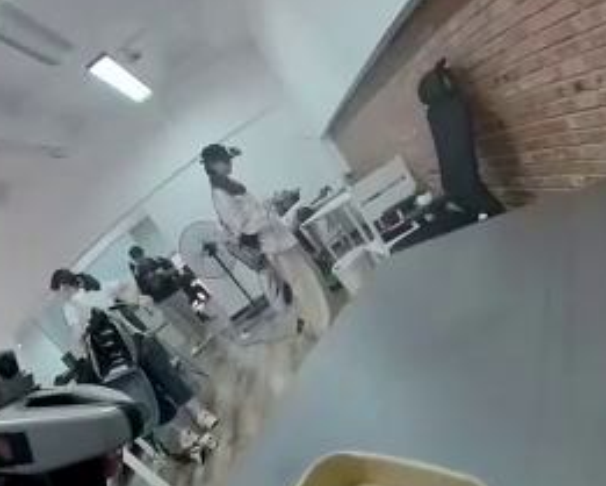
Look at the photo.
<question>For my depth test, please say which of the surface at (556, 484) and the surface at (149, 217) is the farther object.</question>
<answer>The surface at (149, 217)</answer>
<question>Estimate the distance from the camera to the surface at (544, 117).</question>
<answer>Roughly 1143 mm</answer>
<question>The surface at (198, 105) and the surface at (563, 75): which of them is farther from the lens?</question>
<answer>The surface at (198, 105)</answer>
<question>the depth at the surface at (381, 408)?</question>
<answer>Roughly 324 mm</answer>
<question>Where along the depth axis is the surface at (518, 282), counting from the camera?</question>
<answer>Roughly 364 mm</answer>
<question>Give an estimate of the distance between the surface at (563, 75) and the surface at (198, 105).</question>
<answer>Roughly 4475 mm</answer>
